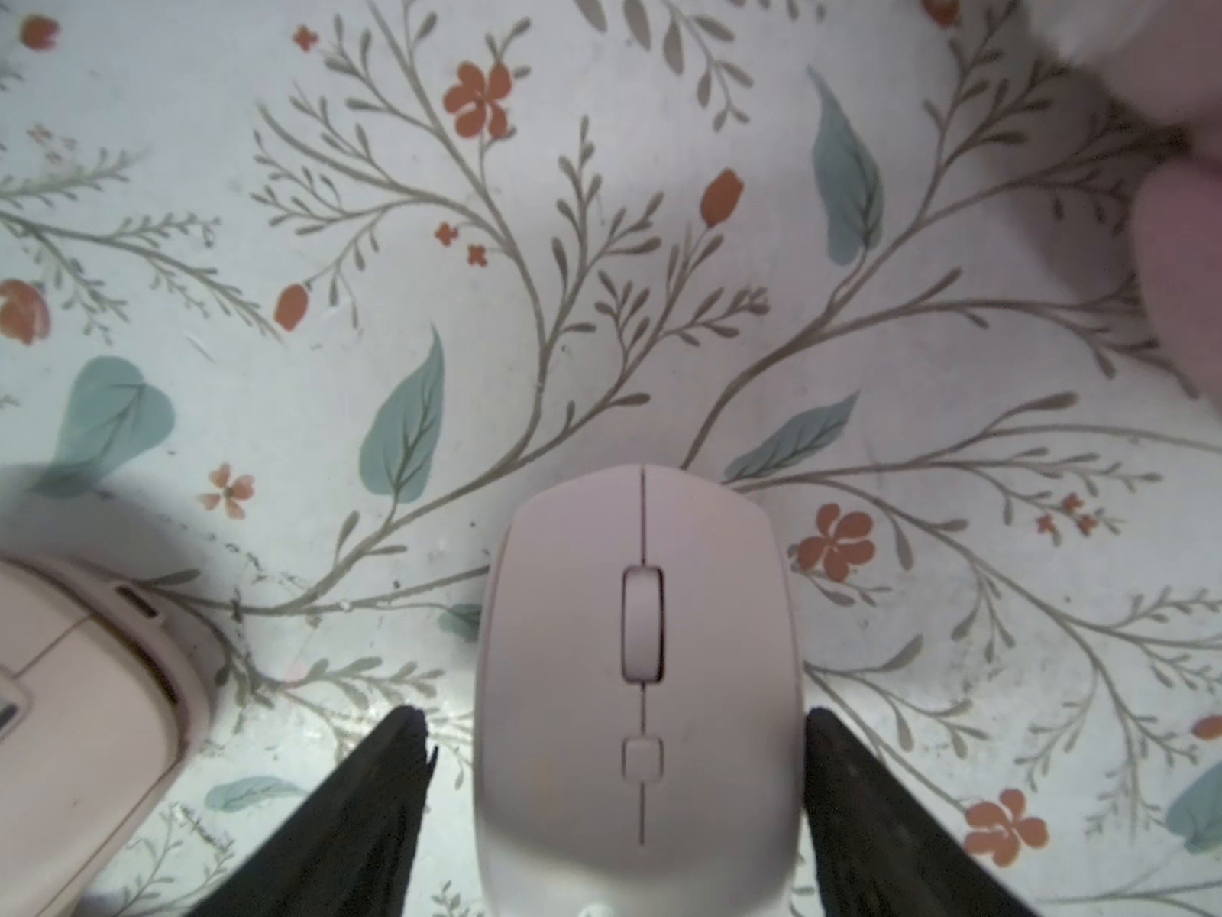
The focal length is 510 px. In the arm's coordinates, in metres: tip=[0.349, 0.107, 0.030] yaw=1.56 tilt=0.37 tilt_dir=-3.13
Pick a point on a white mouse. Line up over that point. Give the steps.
White mouse: at (611, 842)
Going straight down, the gripper lands at: (615, 742)
Error right in the picture ~ 0.000 m
Error up in the picture ~ -0.003 m
Picture right, in the arm's axes = (cos(yaw), sin(yaw)) = (cos(1.56), sin(1.56)) = (0.011, 1.000)
Picture up, in the arm's axes = (-sin(yaw), cos(yaw)) = (-1.000, 0.011)
Move = error right * picture right + error up * picture up = 0.000 * (0.011, 1.000) + (-0.003) * (-1.000, 0.011) = (0.003, 0.000) m
New position = tip + move = (0.349, 0.107) + (0.003, 0.000) = (0.352, 0.107) m
Distance to move = sqrt(0.003**2 + 0.000**2) = 0.003 m
Lined up to begin with (within 0.02 m)? 0.003 < 0.02, so yes
